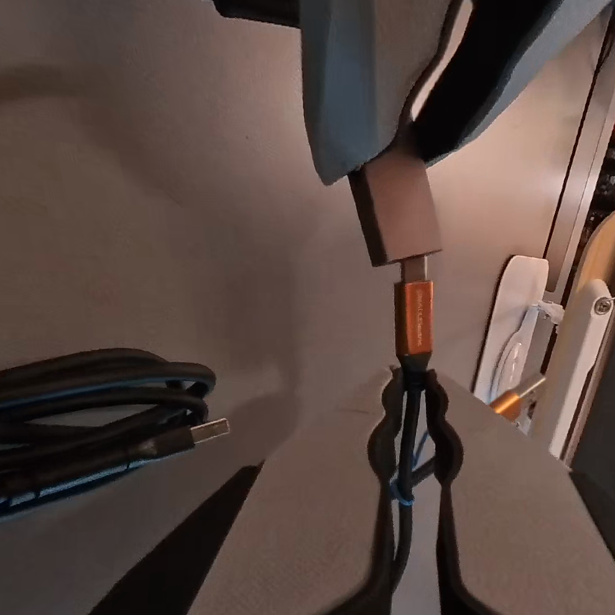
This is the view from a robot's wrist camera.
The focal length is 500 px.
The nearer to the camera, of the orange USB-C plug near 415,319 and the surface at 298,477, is the surface at 298,477.
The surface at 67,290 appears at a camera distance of 0.14 m.
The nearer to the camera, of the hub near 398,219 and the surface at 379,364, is the hub near 398,219.
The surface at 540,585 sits 0.06 m from the camera.
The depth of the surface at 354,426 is 0.10 m.
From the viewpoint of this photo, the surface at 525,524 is 0.07 m away.
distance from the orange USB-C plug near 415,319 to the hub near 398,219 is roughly 0.03 m
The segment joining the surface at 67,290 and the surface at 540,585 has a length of 0.13 m.
